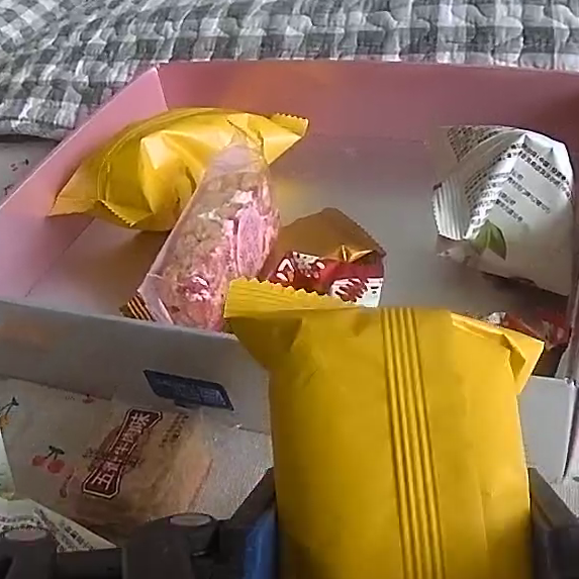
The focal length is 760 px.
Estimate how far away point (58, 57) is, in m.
0.466
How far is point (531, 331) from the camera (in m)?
0.268
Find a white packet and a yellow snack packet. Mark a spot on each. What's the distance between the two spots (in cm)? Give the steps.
White packet: at (499, 206), depth ≈ 26.3 cm
Yellow snack packet: at (140, 179), depth ≈ 30.0 cm
Offset in the image plane ≈ 14.5 cm
Depth offset = 30.0 - 26.3 = 3.7 cm
Distance = sqrt(offset in the image plane^2 + depth offset^2) = sqrt(14.5^2 + 3.7^2) = 15.0 cm
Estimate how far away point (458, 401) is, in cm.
12.4
